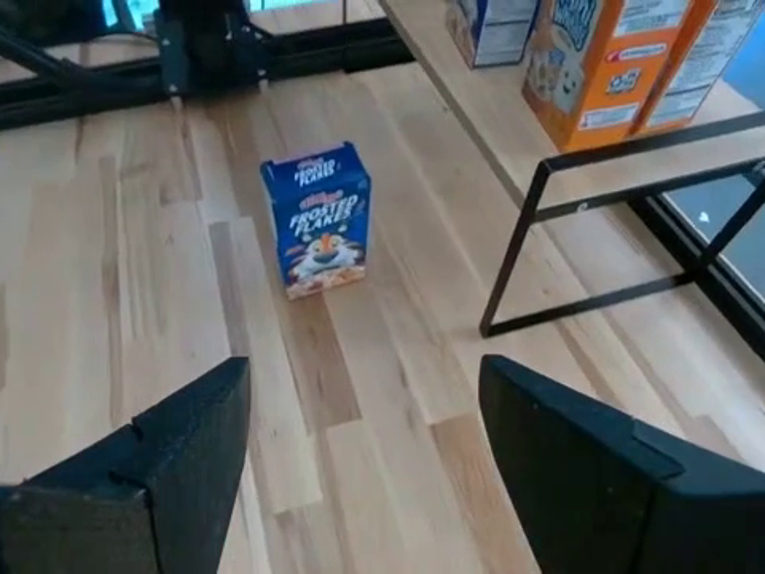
### tool tip to the blue cereal box at x=317, y=184, distance please
1. 979 mm 2. 271 mm 3. 416 mm 4. 638 mm
2

